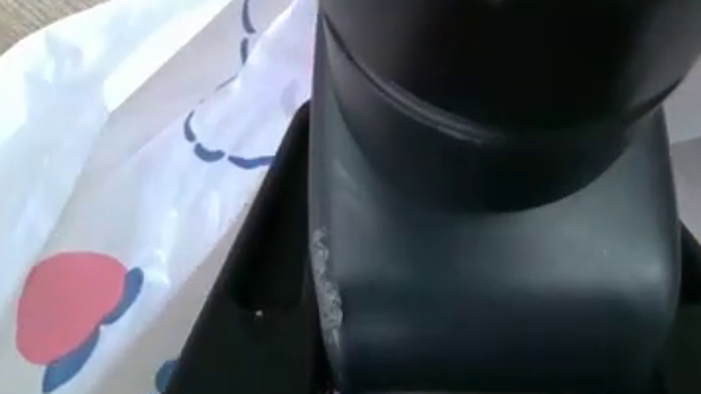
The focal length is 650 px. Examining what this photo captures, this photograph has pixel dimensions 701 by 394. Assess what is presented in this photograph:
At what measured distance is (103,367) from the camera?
0.16 meters

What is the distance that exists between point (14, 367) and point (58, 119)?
2.27 inches

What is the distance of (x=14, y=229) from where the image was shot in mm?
152

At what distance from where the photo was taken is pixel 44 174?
0.16 m

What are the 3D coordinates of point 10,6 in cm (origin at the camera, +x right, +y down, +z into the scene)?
(-11.3, -6.4, 21.5)

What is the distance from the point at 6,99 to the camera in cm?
15.5

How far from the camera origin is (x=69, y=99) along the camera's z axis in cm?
16.0

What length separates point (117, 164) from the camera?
0.16 metres

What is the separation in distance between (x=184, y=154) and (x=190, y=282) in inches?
1.27

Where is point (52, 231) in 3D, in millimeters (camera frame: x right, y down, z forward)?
(-70, 8, 156)

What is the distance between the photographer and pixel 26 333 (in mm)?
152

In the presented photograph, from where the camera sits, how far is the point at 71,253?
15.7cm

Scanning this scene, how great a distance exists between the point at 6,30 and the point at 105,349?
0.12 meters

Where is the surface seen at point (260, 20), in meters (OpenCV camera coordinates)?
(-0.023, -0.045, 0.161)

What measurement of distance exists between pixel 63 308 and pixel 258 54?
77mm

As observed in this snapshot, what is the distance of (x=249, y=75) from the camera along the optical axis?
0.17 m

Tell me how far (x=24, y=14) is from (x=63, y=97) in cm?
7.5
